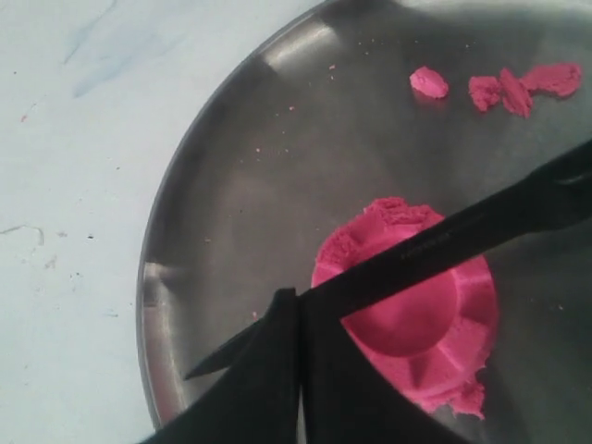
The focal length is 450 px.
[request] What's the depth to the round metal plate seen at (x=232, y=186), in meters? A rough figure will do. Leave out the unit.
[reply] 0.22
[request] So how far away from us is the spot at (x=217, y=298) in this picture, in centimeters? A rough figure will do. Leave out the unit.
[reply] 20
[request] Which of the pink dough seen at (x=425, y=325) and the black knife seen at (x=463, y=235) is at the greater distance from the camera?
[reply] pink dough
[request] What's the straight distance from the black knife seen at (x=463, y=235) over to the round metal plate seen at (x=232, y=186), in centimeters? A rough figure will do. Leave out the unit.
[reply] 13
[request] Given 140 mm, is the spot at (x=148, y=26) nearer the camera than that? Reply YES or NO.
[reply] NO
